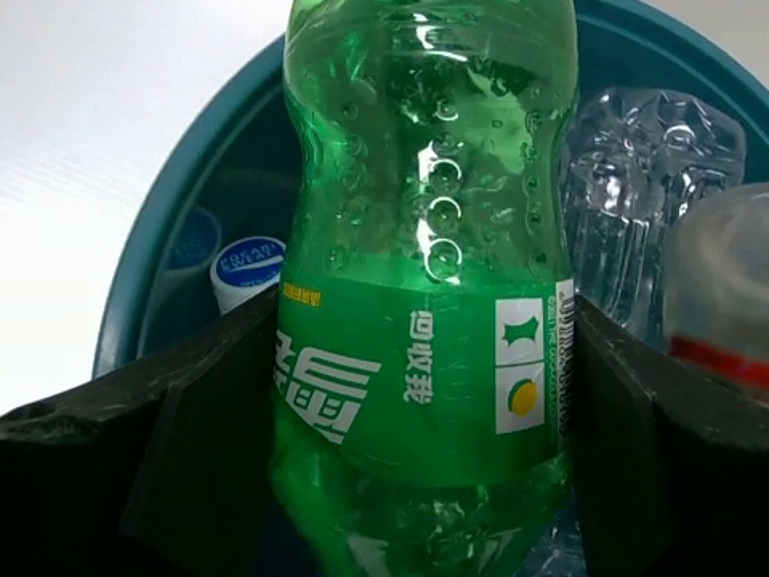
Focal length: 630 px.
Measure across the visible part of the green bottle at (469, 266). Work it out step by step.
Actual size ≈ 5.3 cm
Opposite edges: (286, 261), (569, 269)
Apparent size = √((569 - 286)² + (269 - 261)²) = 283 px
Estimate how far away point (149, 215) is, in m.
0.142
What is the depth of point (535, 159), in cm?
12.0
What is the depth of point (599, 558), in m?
0.086
